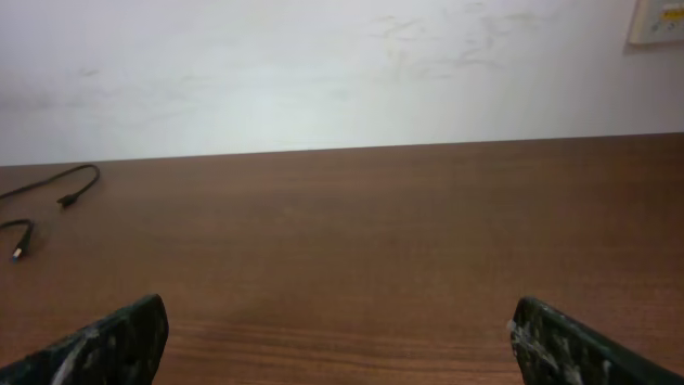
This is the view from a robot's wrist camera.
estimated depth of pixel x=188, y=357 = 29 cm.
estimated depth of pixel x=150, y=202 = 53 cm.
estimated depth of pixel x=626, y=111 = 55 cm.
